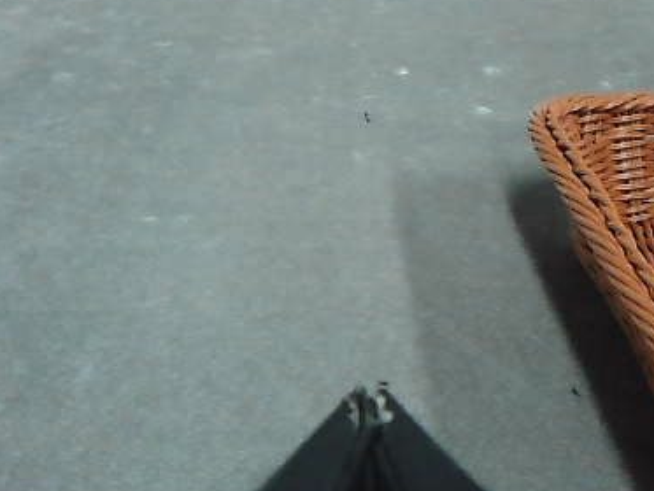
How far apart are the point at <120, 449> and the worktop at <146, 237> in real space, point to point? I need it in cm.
Roughly 13.4 cm
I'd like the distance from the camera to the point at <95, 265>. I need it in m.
Roughly 0.368 m
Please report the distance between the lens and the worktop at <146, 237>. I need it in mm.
Roughly 386 mm
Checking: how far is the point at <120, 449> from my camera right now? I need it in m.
Roughly 0.275 m
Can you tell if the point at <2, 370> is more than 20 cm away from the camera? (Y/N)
Y
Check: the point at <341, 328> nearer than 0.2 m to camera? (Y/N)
N
